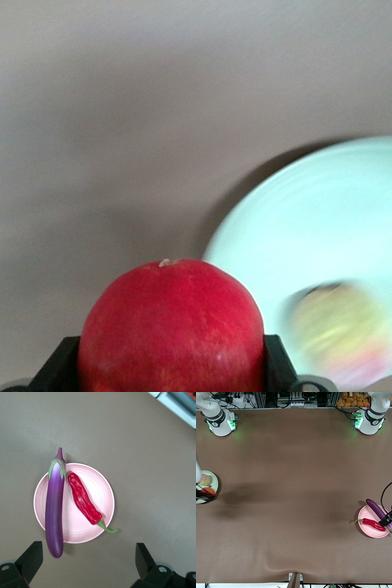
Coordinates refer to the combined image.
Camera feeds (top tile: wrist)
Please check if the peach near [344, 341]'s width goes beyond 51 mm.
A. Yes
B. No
A
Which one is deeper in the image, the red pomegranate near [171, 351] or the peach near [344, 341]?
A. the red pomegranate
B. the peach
B
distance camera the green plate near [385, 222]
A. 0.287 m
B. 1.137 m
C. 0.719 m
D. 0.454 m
A
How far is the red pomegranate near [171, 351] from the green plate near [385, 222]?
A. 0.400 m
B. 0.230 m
B
